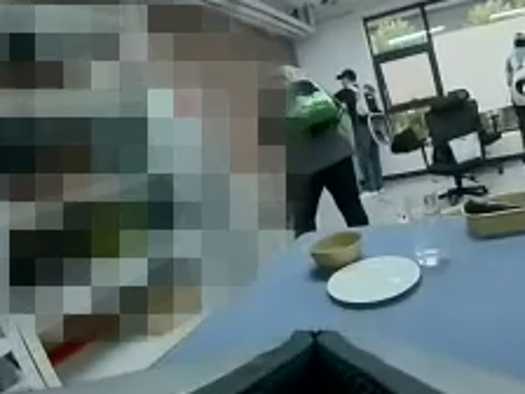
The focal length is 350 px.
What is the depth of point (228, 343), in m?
0.490
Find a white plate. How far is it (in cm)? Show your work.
Location: (373, 280)
Edge pixels: (329, 289), (421, 271)
Apparent size = √((421 - 329)² + (289 - 271)²) = 94 px
Actual size ≈ 15.7 cm
Depth = focal length · actual size / apparent size = 350 · 15.7 / 94 = 58.5 cm
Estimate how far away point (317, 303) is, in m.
0.564
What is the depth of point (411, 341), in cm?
41.0
